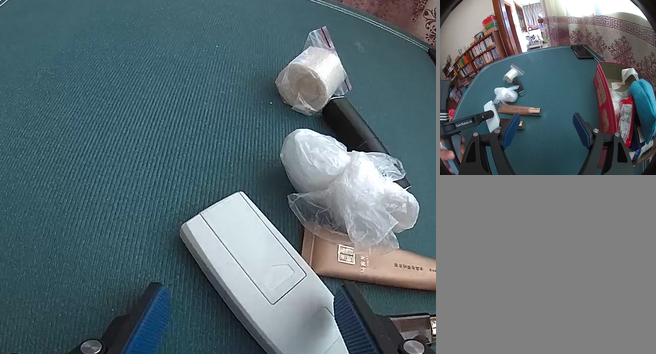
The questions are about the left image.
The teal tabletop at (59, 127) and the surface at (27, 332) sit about 12 centimeters from each other.
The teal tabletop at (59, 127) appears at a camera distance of 16 centimeters.
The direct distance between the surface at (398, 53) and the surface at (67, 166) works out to 40 centimeters.
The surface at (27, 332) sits 10 centimeters from the camera.
